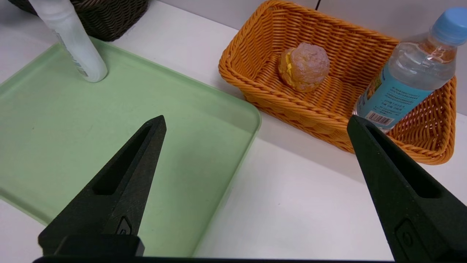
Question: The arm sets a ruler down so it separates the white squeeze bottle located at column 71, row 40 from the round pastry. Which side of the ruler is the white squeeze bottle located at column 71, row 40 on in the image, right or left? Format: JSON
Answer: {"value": "left"}

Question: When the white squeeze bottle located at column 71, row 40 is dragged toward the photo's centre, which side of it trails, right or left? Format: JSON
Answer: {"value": "left"}

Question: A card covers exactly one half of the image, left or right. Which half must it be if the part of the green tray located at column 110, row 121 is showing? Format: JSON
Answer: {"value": "right"}

